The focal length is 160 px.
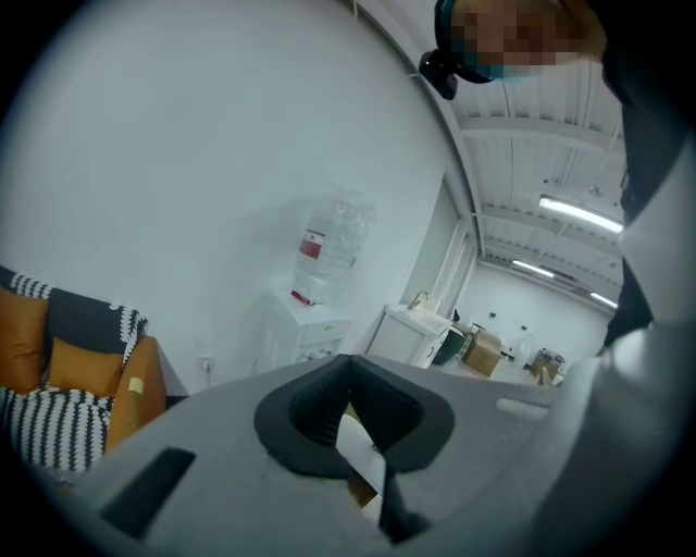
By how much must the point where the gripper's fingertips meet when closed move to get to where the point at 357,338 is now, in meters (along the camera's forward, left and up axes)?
(1.286, -0.066, -0.504)

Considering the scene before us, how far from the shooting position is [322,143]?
0.67m

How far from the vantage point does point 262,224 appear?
25.37 inches

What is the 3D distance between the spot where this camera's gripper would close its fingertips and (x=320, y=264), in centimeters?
54.2

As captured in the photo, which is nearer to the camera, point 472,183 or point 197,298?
point 197,298

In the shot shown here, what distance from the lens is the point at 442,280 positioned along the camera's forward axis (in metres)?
3.03

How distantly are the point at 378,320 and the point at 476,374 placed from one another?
2690 millimetres

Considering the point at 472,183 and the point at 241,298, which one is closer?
the point at 241,298

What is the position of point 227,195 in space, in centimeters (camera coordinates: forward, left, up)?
(51.7, 47.0, 31.4)

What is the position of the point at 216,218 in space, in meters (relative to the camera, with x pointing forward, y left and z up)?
(0.519, 0.513, 0.225)

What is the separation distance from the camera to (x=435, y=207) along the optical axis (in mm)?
2014

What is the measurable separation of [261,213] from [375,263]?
2.756 feet

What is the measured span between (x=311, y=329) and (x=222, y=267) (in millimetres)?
455

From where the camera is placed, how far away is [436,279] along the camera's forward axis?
2937 mm

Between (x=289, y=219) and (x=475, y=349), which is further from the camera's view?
(x=475, y=349)

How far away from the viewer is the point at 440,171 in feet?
5.00

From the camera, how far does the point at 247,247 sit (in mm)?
634

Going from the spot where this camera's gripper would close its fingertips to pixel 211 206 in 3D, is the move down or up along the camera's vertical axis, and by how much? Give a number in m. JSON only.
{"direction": "up", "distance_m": 0.320}

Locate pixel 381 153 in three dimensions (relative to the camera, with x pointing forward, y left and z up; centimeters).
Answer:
(91.3, -20.9, 79.2)

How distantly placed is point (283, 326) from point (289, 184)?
2.044 ft

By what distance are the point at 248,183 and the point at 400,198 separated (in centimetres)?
104.9

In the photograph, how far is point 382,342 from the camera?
1.50m

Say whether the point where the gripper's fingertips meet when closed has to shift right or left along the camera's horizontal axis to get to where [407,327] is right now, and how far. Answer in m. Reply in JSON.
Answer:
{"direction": "right", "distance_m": 0.504}

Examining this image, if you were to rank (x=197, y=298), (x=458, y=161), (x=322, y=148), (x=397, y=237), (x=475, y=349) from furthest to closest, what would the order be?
(x=475, y=349) → (x=458, y=161) → (x=397, y=237) → (x=322, y=148) → (x=197, y=298)

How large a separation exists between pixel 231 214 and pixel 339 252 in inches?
18.42

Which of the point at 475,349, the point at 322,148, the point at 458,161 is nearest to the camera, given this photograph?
the point at 322,148

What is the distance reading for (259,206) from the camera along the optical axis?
61.0 centimetres
